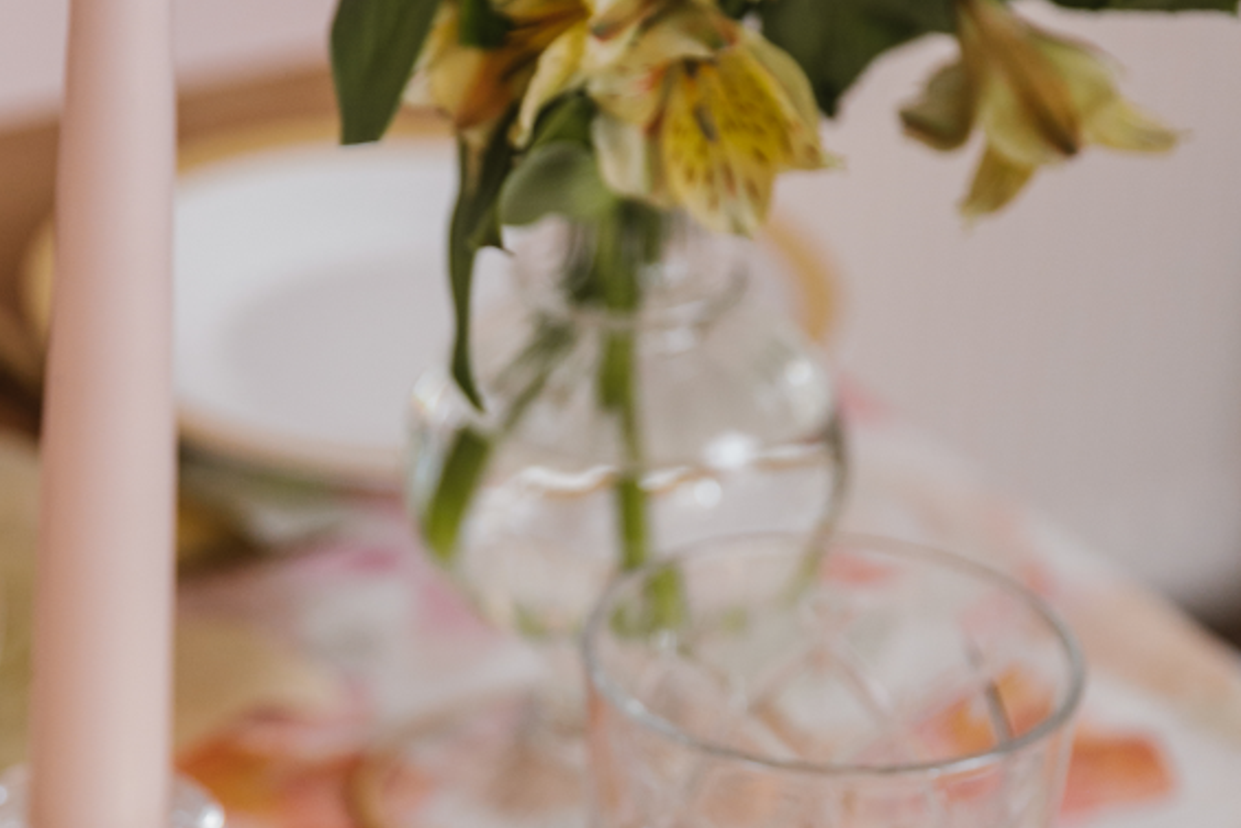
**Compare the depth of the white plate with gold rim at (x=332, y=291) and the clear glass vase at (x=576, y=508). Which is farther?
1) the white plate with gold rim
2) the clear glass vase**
1

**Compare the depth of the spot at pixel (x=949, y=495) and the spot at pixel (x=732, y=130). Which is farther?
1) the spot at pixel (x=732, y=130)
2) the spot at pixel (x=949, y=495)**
2

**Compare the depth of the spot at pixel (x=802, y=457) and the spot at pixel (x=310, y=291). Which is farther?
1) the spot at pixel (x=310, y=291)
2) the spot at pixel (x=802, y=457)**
1

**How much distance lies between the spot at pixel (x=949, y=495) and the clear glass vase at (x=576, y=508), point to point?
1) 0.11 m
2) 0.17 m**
2

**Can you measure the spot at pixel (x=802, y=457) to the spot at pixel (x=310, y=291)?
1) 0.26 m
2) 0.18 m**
1

